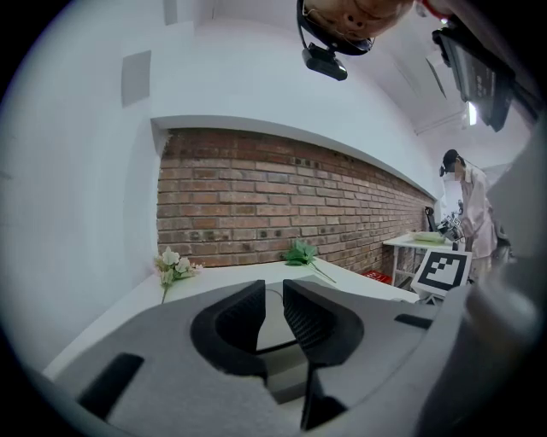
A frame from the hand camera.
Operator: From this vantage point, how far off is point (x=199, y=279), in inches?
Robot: roughly 16.2 inches
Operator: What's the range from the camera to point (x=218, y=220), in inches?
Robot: roughly 22.3 inches
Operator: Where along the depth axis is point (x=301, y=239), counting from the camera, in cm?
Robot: roughly 70.3 centimeters
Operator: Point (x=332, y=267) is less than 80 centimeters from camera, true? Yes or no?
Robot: yes
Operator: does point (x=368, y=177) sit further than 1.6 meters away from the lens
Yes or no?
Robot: no
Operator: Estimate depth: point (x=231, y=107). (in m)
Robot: roughly 0.453 meters
